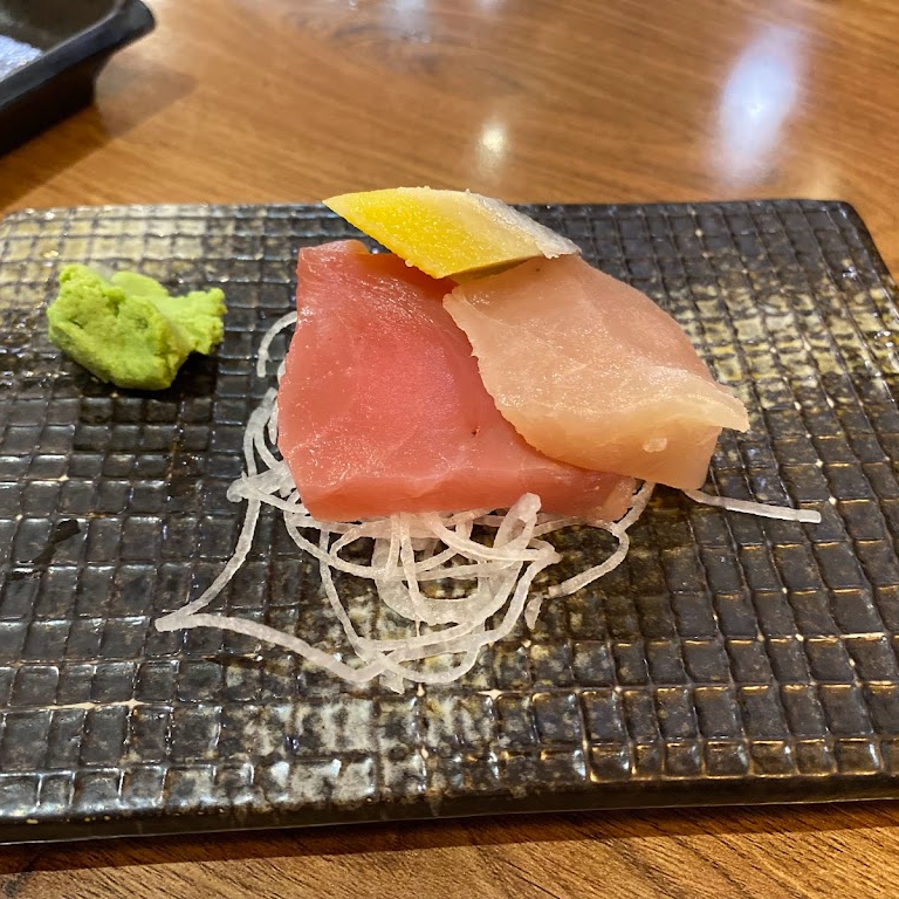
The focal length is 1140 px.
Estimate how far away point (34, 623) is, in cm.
17.0
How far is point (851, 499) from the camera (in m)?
0.188
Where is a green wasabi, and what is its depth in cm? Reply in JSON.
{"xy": [132, 327], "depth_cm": 19.8}
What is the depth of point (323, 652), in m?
0.169
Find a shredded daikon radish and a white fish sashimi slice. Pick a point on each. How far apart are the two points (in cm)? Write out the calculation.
Shredded daikon radish: pixel (414, 567), depth ≈ 17.9 cm
White fish sashimi slice: pixel (594, 371), depth ≈ 17.9 cm
Difference in the image plane ≈ 4.2 cm
Depth difference = 17.9 - 17.9 = 0.0 cm
Total distance = sqrt(difference in the image plane^2 + depth difference^2) = sqrt(4.2^2 + 0.0^2) = 4.2 cm
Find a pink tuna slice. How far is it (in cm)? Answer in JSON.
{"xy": [403, 404], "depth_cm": 18.2}
